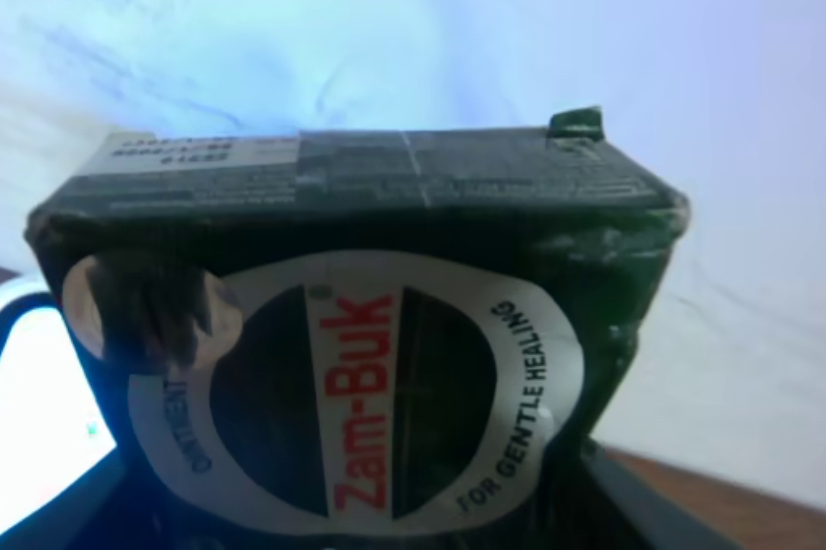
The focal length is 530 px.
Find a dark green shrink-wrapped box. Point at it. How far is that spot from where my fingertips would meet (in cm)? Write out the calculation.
Where the fingertips would meet: at (341, 449), depth: about 9.5 cm
Dark green shrink-wrapped box: at (355, 299), depth: about 5.6 cm
Ahead = object depth - fingertip depth = 5.6 - 9.5 = -3.9 cm
Right of the fingertips: about 0.2 cm
Down from the fingertips: about -3.0 cm
Total distance = sqrt(ahead^2 + right^2 + down^2) = sqrt((-3.9)^2 + 0.2^2 + (-3.0)^2) = 4.9 cm
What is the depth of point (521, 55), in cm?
15.8
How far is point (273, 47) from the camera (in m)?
0.160
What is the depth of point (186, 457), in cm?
6.5
